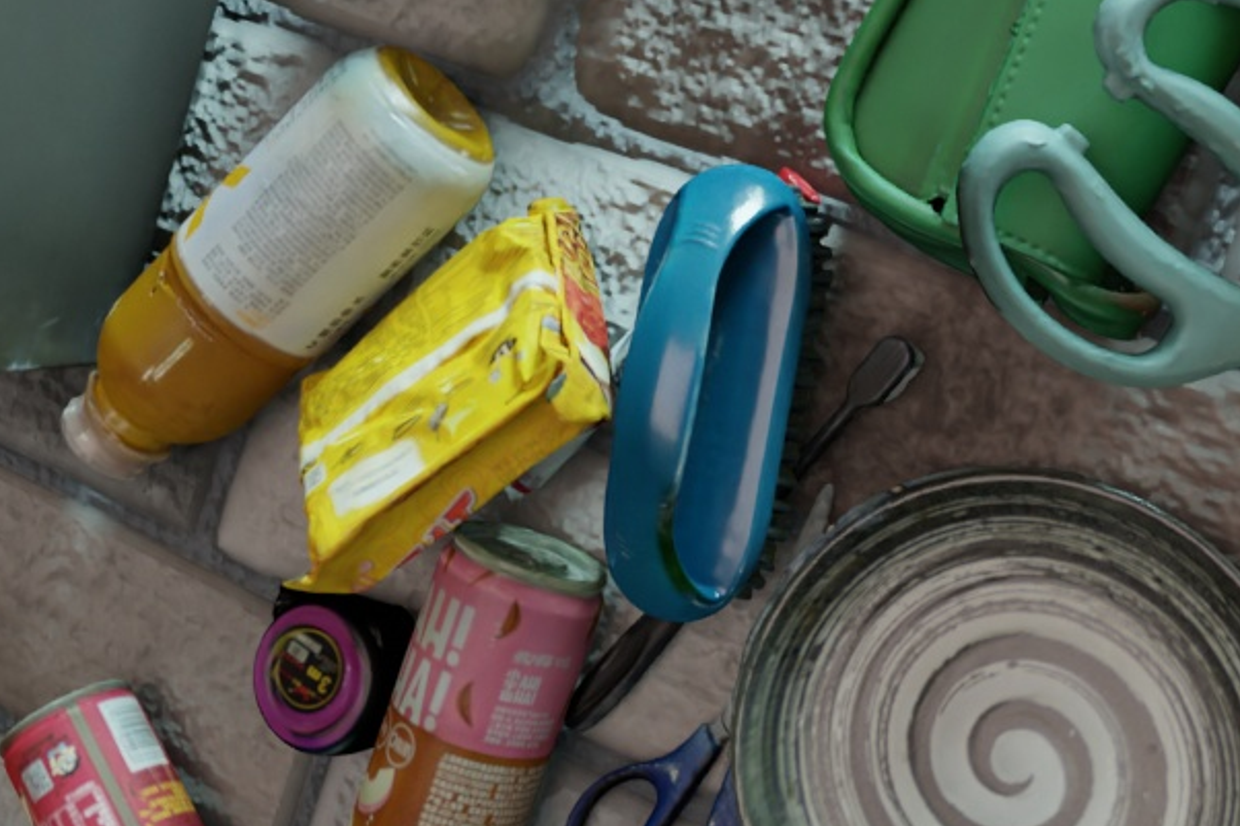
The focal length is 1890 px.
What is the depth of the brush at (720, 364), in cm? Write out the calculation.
Edges: (743, 164), (665, 621)
Physical span parallel to the image plane: about 14.2 cm
Apparent span = sqrt((743 - 665)^2 + (621 - 164)^2) = 464 px
Depth = focal length * physical span / apparent span = 1890 * 14.2 / 464 = 57.8 cm
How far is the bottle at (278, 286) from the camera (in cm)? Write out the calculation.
Edges: (454, 83), (81, 459)
Physical span parallel to the image plane: about 18.8 cm
Apparent span = sqrt((454 - 81)^2 + (459 - 83)^2) = 530 px
Depth = focal length * physical span / apparent span = 1890 * 18.8 / 530 = 67.0 cm
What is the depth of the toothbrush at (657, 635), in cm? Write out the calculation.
Edges: (911, 343), (564, 725)
Physical span parallel to the image plane: about 17.0 cm
Apparent span = sqrt((911 - 564)^2 + (725 - 343)^2) = 516 px
Depth = focal length * physical span / apparent span = 1890 * 17.0 / 516 = 62.3 cm
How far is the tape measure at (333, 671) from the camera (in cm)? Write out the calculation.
Edges: (353, 594), (300, 752)
Physical span parallel to the image plane: about 5.9 cm
Apparent span = sqrt((353 - 300)^2 + (752 - 594)^2) = 167 px
Depth = focal length * physical span / apparent span = 1890 * 5.9 / 167 = 66.8 cm
